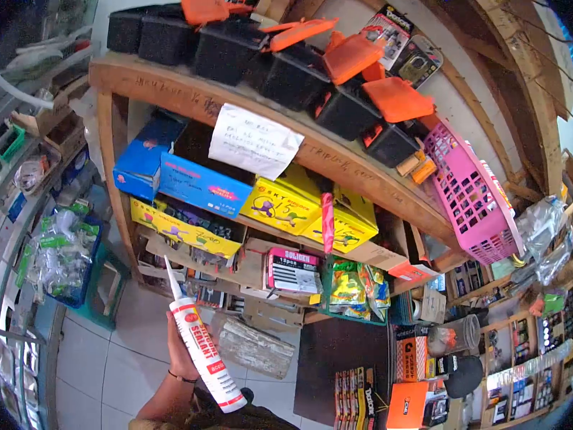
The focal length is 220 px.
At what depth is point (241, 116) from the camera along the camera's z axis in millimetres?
247

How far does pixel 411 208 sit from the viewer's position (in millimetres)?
350

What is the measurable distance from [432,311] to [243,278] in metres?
0.765

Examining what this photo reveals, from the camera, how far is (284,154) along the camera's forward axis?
28.9 cm

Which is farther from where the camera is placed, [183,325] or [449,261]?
[449,261]

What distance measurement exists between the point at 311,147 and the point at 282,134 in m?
0.042

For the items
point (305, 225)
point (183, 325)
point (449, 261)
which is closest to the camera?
point (183, 325)

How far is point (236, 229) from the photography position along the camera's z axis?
67.6 centimetres

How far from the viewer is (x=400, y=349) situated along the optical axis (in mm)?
682

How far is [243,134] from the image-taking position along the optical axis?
265 mm

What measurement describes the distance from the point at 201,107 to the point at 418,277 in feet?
2.579

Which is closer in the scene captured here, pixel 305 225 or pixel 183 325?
pixel 183 325

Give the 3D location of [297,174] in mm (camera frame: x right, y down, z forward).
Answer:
(21, -82, 436)

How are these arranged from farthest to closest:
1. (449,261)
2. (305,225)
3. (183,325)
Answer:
(449,261) → (305,225) → (183,325)

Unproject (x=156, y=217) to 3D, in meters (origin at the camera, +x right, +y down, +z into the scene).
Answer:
(-0.334, 0.005, 0.496)

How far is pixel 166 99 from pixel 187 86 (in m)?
0.036

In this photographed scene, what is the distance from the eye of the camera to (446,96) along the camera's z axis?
20.24 inches

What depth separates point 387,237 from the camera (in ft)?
2.205

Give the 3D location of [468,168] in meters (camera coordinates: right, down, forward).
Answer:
(0.406, -0.105, 0.358)

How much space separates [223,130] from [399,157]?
0.272 meters

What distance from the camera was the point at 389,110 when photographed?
271mm

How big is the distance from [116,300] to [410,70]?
1.532 meters
